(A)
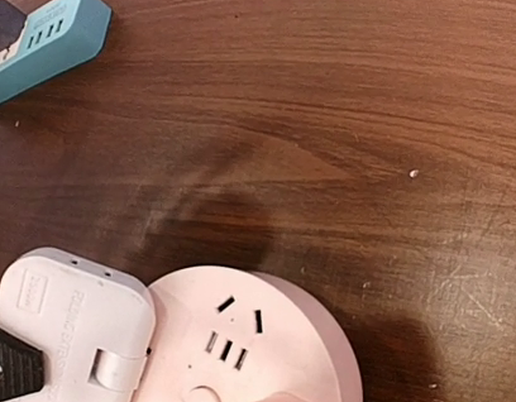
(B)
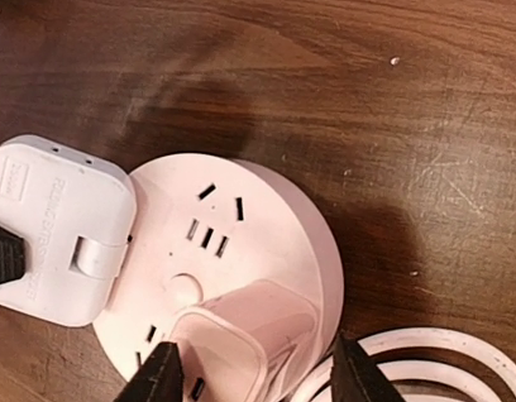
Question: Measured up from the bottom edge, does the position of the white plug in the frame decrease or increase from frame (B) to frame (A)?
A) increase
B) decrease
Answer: B

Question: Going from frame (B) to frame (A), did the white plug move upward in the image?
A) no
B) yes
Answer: A

